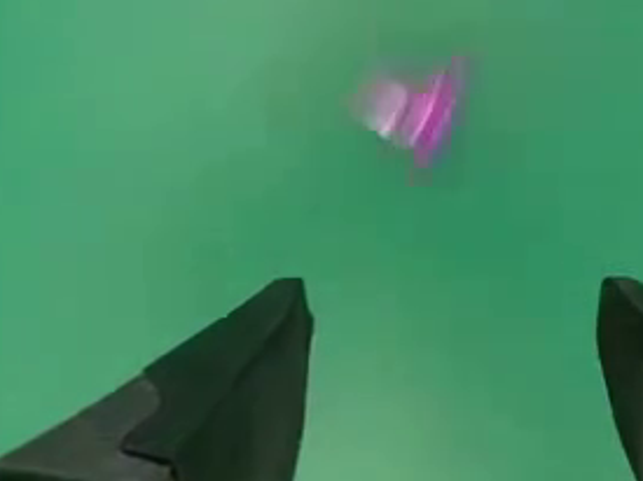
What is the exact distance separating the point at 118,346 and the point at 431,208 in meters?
0.070

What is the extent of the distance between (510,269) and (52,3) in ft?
0.352

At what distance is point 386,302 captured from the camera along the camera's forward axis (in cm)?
15.5

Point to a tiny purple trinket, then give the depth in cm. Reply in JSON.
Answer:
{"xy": [415, 110], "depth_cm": 15.2}

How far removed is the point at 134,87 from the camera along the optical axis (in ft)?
0.509

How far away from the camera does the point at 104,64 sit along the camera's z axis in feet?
0.509

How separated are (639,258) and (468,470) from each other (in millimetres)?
56

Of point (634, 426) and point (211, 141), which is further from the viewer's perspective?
point (211, 141)

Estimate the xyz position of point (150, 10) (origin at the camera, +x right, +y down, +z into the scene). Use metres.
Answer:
(-0.034, -0.047, 0.153)

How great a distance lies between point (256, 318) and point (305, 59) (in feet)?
0.246

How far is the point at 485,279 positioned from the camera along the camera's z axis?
0.503 feet

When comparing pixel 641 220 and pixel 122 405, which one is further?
pixel 641 220

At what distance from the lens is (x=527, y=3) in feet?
0.485

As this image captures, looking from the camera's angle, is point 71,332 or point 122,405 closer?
point 122,405

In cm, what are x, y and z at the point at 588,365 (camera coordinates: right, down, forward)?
(5.5, 2.6, 15.4)

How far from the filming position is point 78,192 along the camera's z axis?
15.8 cm

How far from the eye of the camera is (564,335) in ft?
0.501

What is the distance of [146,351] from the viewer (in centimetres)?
16.0
